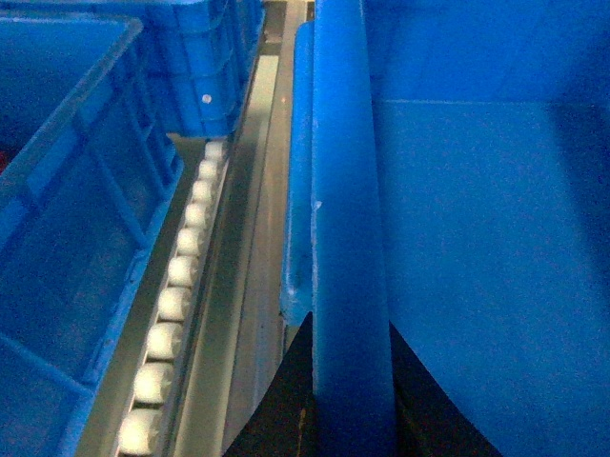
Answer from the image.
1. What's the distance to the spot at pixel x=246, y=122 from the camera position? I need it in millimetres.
approx. 622 mm
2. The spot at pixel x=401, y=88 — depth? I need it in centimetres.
approx. 29.6 cm
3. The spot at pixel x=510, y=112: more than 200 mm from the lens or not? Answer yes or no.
yes
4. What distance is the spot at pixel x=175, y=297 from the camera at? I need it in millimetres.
approx. 356 mm
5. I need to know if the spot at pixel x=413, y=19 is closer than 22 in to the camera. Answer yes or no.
yes
